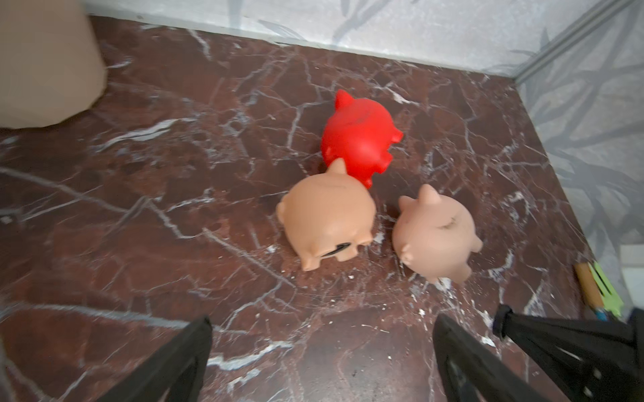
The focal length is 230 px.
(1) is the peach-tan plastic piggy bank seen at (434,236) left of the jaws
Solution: no
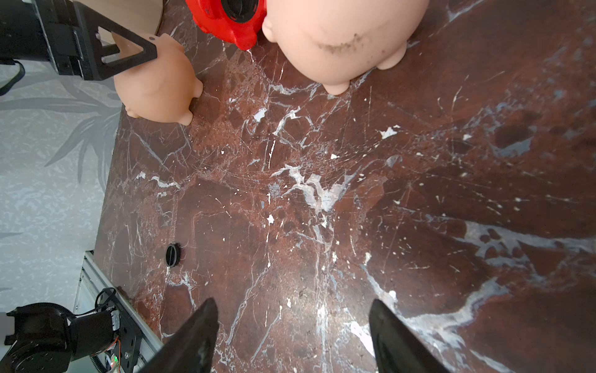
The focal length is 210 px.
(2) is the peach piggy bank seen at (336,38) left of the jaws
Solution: no
